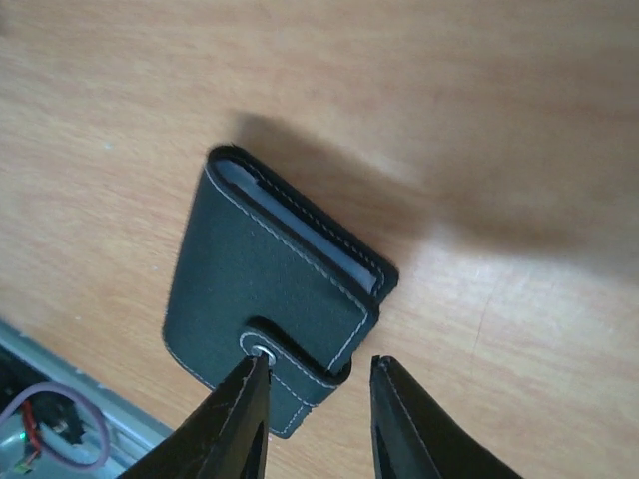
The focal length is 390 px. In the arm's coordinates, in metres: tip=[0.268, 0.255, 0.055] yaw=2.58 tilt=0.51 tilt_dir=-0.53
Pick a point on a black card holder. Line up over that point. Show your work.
Black card holder: pixel (274, 279)
Spot straight below the gripper: (356, 325)
Error right in the image: about -0.028 m
Error up in the image: about 0.006 m
Image right, in the arm's axes = (cos(yaw), sin(yaw)) = (cos(2.58), sin(2.58)) = (-0.846, 0.533)
Image up, in the arm's axes = (-sin(yaw), cos(yaw)) = (-0.533, -0.846)
Move = error right * image right + error up * image up = -0.028 * (-0.846, 0.533) + 0.006 * (-0.533, -0.846) = (0.020, -0.020) m
New position = tip + move = (0.268, 0.255) + (0.020, -0.020) = (0.288, 0.235) m
Distance to move = sqrt(0.020^2 + (-0.020)^2) = 0.028 m
Lined up before moving (within 0.02 m)? 0.028 >= 0.02, so no
